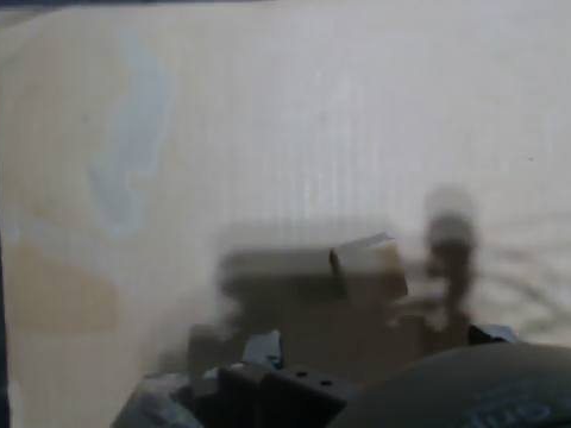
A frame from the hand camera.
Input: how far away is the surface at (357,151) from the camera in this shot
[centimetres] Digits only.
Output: 29.8
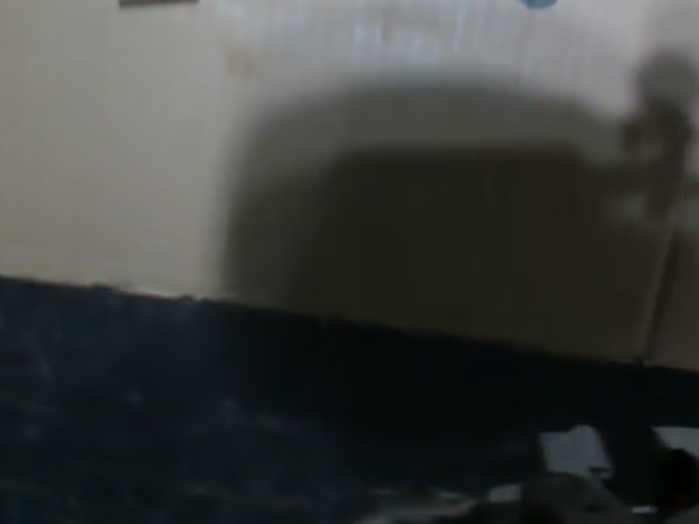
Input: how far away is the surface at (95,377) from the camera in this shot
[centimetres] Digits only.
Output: 44.0
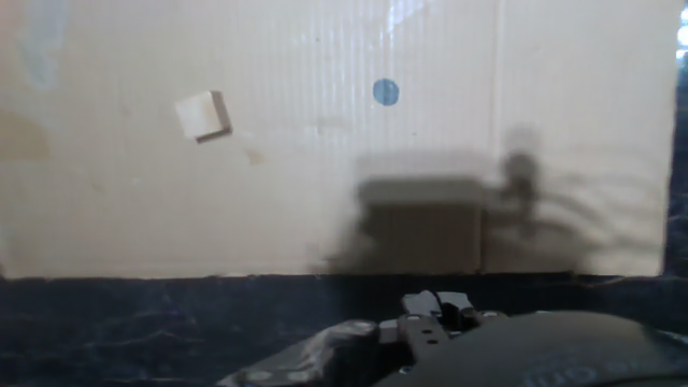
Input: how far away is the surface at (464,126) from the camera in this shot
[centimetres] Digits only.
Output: 39.8
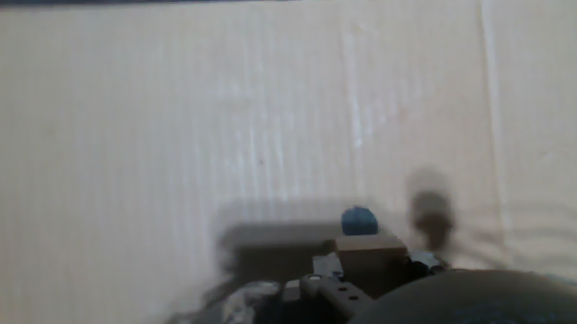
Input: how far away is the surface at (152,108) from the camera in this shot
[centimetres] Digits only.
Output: 24.8
